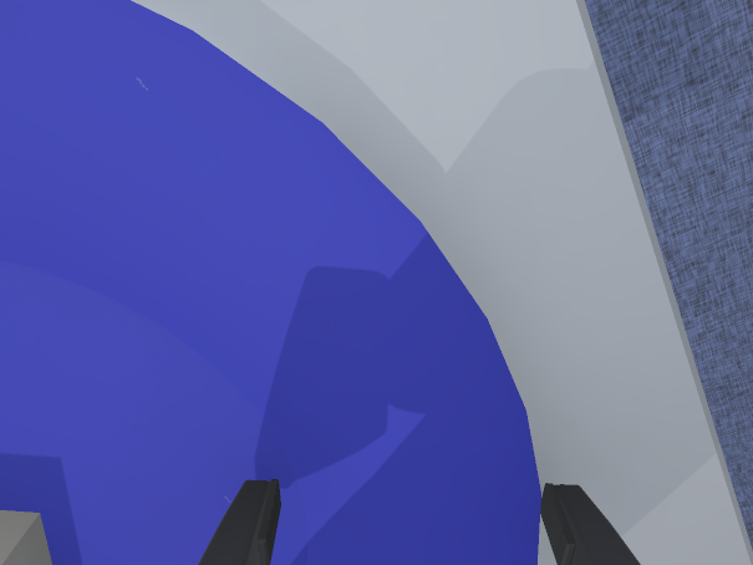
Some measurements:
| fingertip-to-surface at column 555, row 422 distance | 39 millimetres |
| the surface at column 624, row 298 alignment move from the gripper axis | right by 45 millimetres; up by 48 millimetres |
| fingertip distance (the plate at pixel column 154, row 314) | 72 millimetres |
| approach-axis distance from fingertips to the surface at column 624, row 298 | 11 millimetres |
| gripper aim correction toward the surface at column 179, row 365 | left by 52 millimetres; up by 33 millimetres |
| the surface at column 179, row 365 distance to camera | 118 millimetres |
